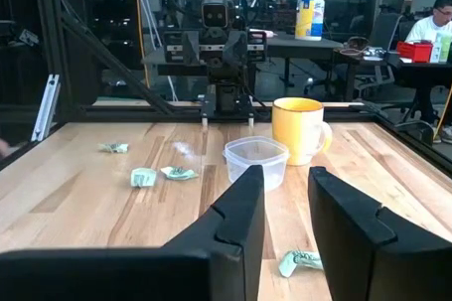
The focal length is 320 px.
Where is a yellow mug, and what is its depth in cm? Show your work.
Location: (299, 126)
Opposite edges: (301, 98), (301, 164)
Size in the image = 164 − 98 = 66 px
True size ≈ 11.7 cm
Depth = focal length × true size ÷ size in the image = 320 × 11.7 ÷ 66 = 56.7 cm
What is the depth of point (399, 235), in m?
0.062
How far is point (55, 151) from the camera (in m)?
0.578
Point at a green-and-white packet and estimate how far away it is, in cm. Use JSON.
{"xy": [297, 257], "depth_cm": 33.8}
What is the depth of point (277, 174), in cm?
46.7
